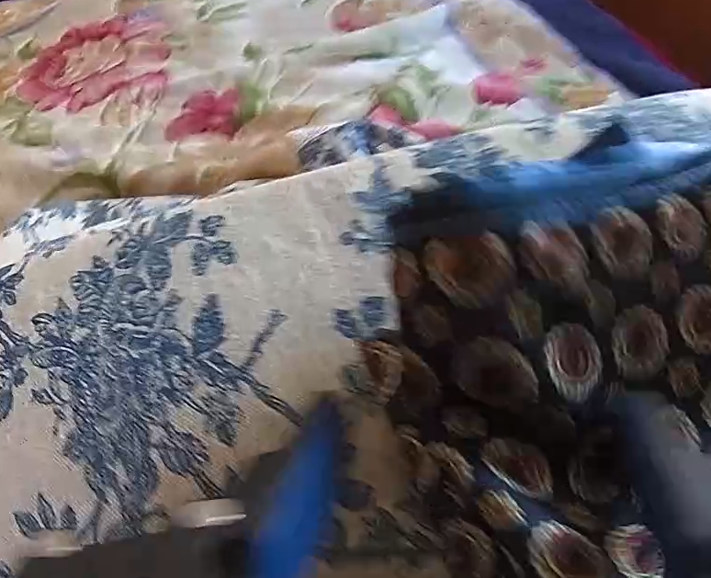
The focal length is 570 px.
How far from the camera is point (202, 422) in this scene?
14.0 cm

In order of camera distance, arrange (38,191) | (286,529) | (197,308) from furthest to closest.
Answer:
(38,191) > (197,308) > (286,529)

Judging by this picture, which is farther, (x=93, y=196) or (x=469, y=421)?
(x=93, y=196)

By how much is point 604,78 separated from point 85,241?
696mm

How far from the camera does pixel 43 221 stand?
0.442 meters

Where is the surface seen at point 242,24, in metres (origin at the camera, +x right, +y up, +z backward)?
(-0.185, 0.386, -0.774)

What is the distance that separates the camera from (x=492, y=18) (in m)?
0.775

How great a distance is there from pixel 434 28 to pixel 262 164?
0.373 m

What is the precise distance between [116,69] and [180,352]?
71.2 cm

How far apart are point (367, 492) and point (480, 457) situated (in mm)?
32

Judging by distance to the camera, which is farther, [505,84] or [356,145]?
[505,84]

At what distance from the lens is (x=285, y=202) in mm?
185

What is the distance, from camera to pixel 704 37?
1.057 metres

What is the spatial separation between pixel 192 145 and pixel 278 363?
499 millimetres

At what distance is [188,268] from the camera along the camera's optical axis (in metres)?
0.169

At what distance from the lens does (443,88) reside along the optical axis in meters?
0.638

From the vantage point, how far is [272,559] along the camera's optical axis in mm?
75

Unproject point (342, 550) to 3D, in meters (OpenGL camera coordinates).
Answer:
(-0.005, -0.060, -0.121)

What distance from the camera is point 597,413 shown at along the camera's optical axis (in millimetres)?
110

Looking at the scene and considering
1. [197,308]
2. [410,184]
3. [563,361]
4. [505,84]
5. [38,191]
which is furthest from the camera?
[505,84]

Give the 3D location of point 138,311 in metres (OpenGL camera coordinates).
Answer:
(-0.065, -0.007, -0.160)

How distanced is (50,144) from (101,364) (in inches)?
23.04
